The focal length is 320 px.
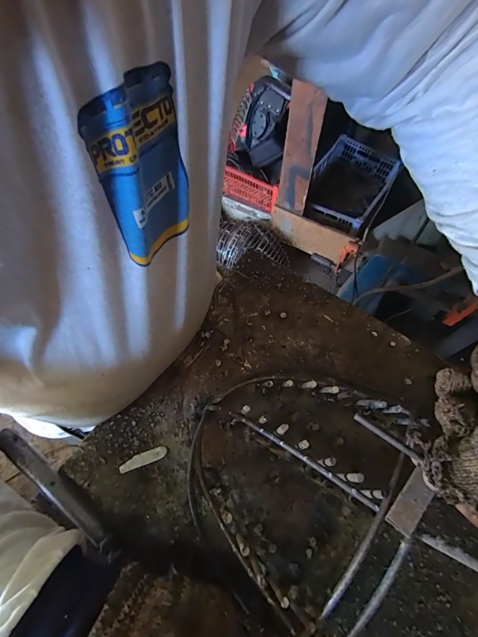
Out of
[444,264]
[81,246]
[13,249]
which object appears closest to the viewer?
[13,249]

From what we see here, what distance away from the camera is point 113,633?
181 millimetres

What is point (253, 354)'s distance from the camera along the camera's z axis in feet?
1.24

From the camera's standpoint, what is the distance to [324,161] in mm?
1472

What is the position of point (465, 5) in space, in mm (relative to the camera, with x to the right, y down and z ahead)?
(126, -175, 177)

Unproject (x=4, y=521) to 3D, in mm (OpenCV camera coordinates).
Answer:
(-158, 136, 213)

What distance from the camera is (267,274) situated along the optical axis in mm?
422

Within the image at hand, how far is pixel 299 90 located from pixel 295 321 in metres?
0.93

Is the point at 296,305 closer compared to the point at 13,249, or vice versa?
the point at 13,249

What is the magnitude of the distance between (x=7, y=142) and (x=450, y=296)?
120.7 cm

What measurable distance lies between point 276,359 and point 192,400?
10.8cm

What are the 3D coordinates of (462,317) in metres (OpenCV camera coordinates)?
(0.717, -0.004, 1.016)

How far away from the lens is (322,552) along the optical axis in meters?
0.30

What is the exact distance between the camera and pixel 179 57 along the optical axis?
16.1cm

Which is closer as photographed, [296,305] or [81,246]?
[81,246]

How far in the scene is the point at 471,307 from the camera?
98.8 centimetres

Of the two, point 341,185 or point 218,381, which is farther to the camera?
point 341,185

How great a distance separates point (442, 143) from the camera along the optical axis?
0.21m

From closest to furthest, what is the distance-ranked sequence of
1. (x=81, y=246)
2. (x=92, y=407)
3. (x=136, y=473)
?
(x=81, y=246), (x=92, y=407), (x=136, y=473)

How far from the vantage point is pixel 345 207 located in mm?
1585

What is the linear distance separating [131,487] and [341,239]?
119.8 centimetres

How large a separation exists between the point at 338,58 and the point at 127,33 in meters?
0.14

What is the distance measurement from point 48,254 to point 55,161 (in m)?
0.06
